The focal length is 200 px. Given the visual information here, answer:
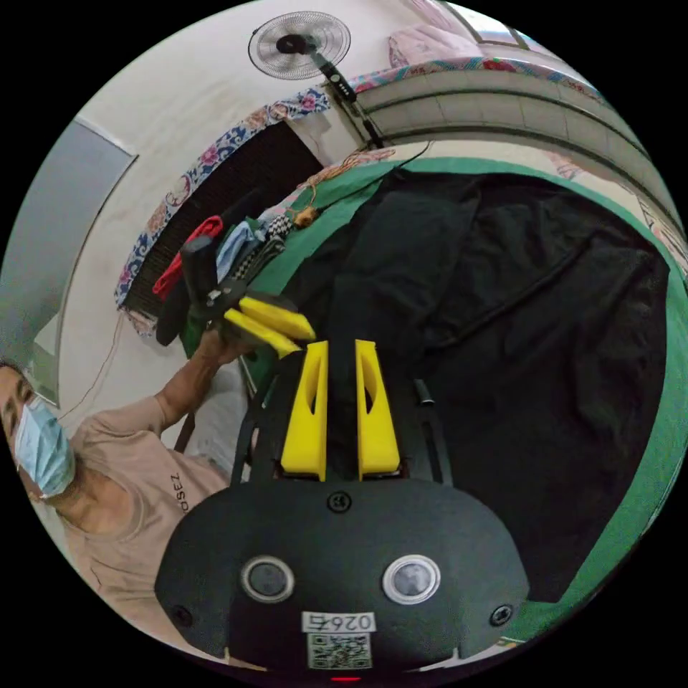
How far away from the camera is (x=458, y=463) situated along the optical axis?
0.18 m

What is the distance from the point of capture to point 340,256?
1.263 ft

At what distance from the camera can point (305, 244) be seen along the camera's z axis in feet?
1.75

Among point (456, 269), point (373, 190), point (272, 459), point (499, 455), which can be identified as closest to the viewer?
point (272, 459)

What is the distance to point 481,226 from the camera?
0.25 m

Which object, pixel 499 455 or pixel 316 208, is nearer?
pixel 499 455

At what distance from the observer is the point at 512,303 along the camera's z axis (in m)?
0.19

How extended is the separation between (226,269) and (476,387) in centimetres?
66.2

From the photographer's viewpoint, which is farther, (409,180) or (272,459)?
(409,180)

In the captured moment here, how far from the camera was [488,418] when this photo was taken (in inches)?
7.07

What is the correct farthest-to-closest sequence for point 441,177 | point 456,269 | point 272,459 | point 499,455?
point 441,177, point 456,269, point 499,455, point 272,459

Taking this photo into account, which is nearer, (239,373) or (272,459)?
(272,459)

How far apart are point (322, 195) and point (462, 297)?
67.8cm

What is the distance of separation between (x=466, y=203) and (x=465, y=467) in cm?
42.5

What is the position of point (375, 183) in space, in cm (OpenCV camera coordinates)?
(9.0, -47.4, 46.4)

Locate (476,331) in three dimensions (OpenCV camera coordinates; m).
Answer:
(0.162, -0.020, 0.217)

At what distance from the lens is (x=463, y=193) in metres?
0.29

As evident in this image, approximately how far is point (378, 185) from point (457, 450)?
2.058 feet

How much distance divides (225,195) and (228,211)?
0.51 m

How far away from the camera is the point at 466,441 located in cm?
18.4

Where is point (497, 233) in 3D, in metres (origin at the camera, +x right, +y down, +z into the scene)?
(0.235, -0.175, 0.227)

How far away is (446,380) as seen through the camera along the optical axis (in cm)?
21.7

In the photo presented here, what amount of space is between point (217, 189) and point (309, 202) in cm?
56.1
